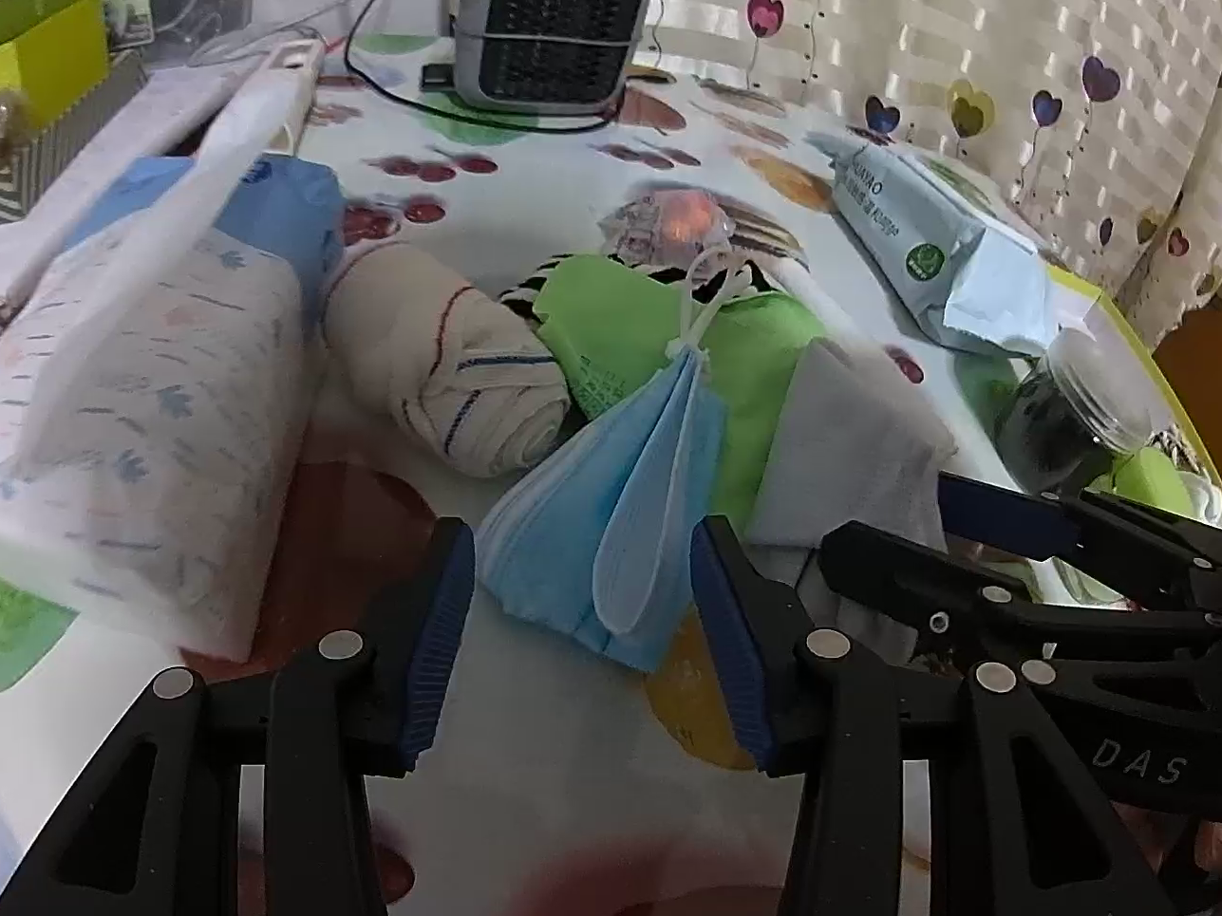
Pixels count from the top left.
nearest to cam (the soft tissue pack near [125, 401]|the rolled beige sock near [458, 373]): The soft tissue pack.
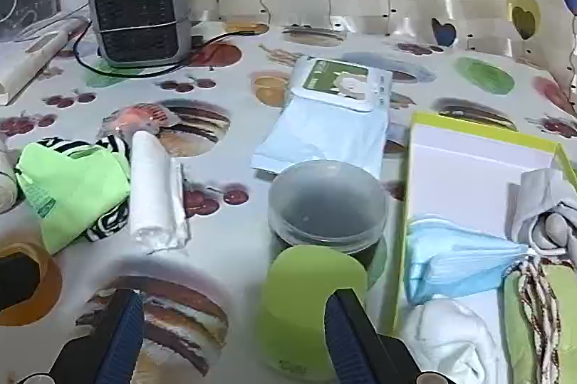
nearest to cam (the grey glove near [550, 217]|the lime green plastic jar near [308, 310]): The lime green plastic jar.
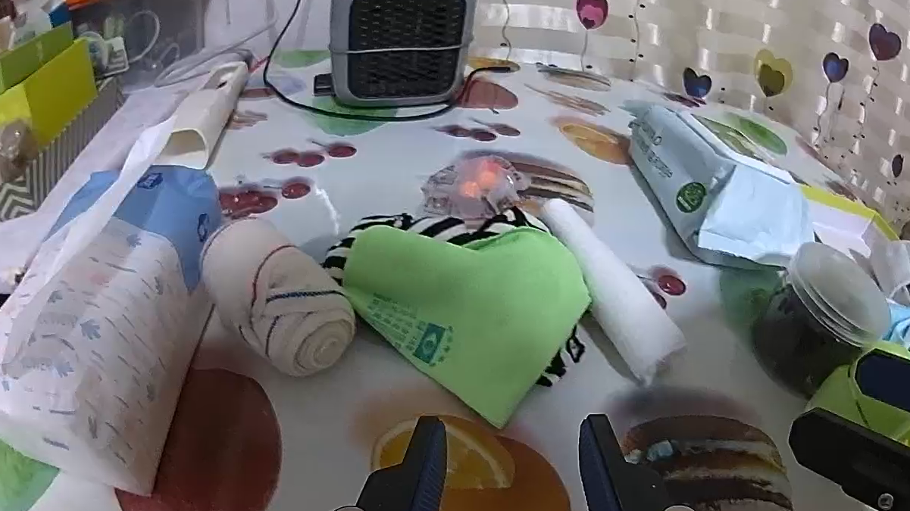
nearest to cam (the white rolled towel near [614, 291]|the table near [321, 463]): The table.
